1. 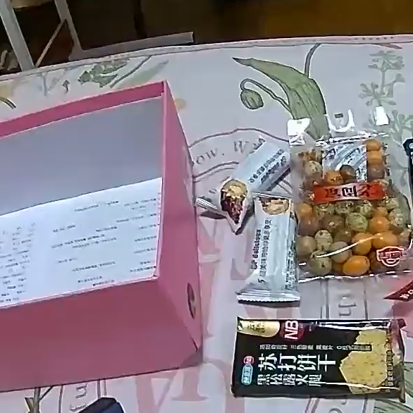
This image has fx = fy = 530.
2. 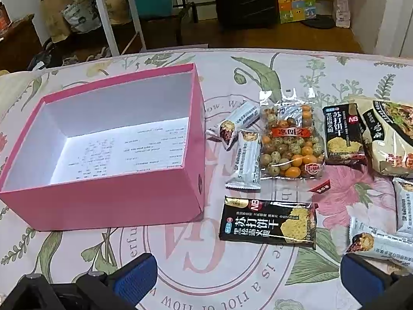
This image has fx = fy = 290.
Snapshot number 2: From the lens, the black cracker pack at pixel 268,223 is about 13.8 inches away.
